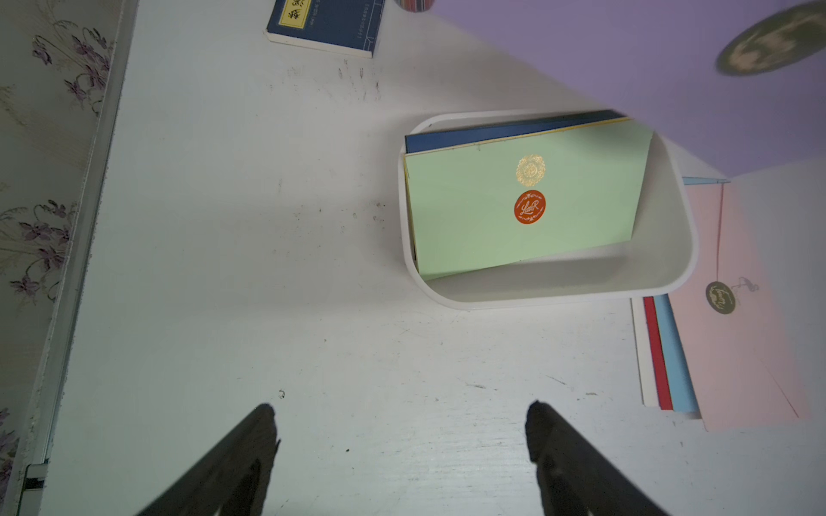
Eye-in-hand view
sideways move needed to align with the pink envelope located at <751, 357>? Tell me briefly.
Best guess: 0.328 metres to the right.
fingertips to the green envelope located at <470, 223>, forward component along the tool axis only? Tell me briefly.
0.176 metres more.
Would moving the gripper 0.06 metres in its pointing direction leave it still before the pink envelope located at <751, 357>?
yep
In this wrist-cam shot, is the green envelope located at <470, 223> on the left or the right side of the fingers? Tell me briefly.
Easy: right.
